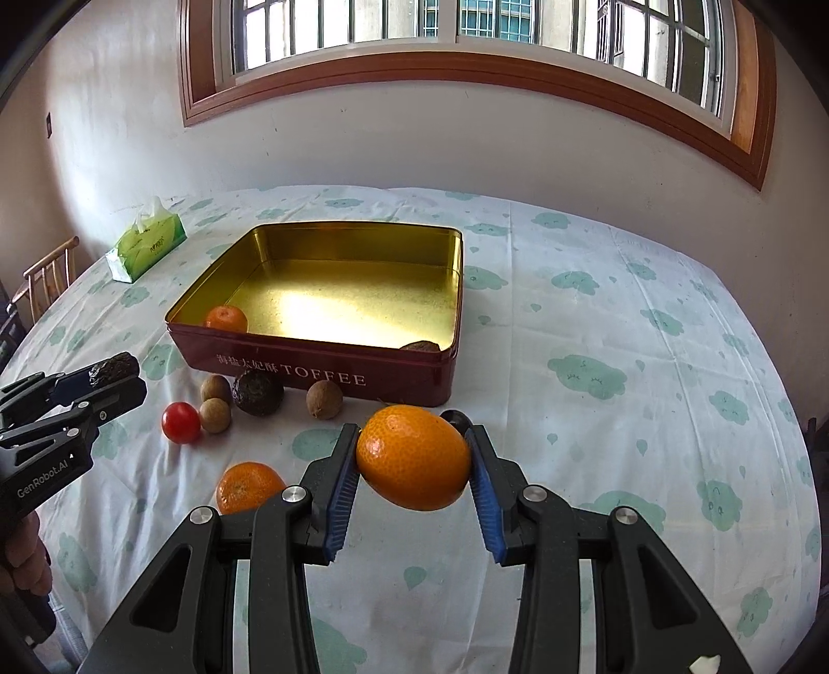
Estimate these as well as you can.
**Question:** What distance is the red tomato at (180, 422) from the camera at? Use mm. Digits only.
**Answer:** 171

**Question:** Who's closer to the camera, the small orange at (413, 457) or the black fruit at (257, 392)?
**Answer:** small orange

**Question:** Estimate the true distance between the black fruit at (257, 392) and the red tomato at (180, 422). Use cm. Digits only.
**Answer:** 6.3

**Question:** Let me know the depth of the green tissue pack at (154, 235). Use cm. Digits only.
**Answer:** 36.2

